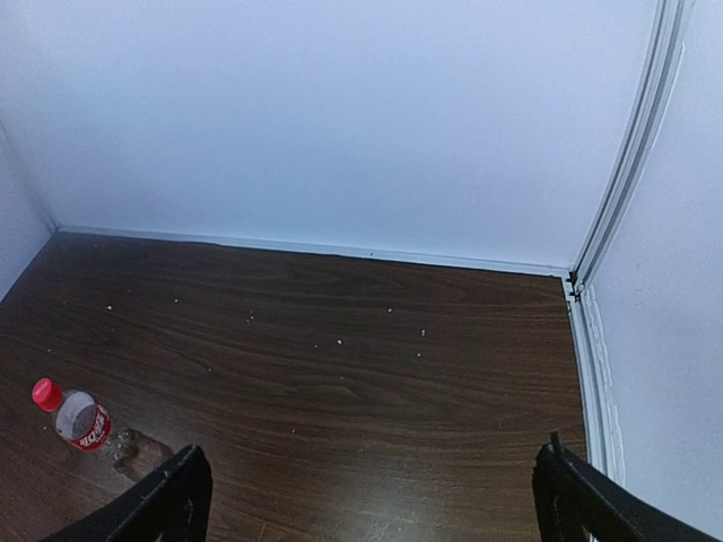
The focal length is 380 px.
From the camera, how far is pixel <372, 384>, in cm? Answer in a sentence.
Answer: The depth of pixel <372, 384> is 45.8 centimeters.
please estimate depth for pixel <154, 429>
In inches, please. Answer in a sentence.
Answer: Looking through the camera, pixel <154, 429> is about 16.2 inches away.
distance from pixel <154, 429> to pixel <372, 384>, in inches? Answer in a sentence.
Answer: The vector from pixel <154, 429> to pixel <372, 384> has a length of 11.5 inches.
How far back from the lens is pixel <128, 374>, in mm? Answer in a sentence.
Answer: From the viewpoint of this photo, pixel <128, 374> is 468 millimeters away.
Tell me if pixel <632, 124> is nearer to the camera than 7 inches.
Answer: nope
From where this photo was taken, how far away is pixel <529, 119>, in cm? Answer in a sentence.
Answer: Pixel <529, 119> sits 43.3 centimeters from the camera.
